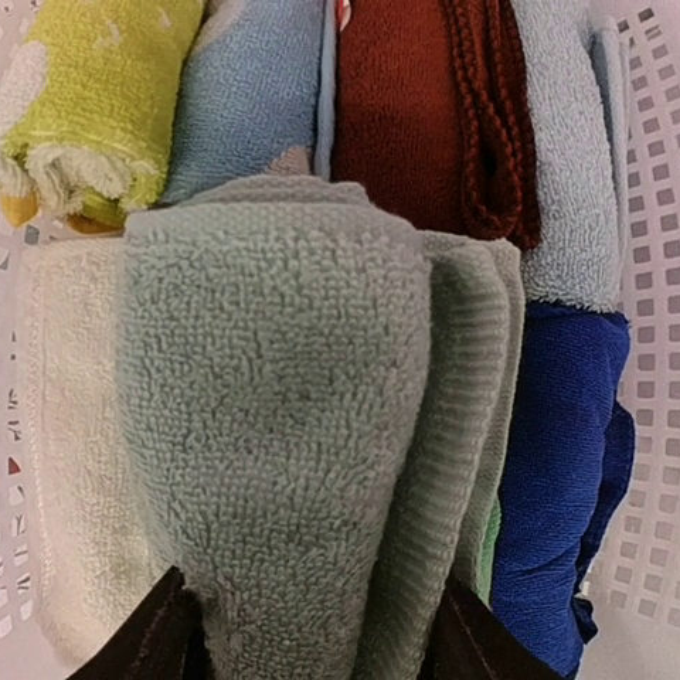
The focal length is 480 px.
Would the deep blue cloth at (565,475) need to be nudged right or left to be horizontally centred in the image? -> left
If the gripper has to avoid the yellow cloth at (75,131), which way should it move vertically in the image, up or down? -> down
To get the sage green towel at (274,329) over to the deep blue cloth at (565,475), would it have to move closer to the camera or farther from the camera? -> farther
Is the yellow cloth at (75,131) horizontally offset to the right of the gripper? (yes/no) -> no
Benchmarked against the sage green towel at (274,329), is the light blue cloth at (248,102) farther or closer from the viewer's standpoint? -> farther
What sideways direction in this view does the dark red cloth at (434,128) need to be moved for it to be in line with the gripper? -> left
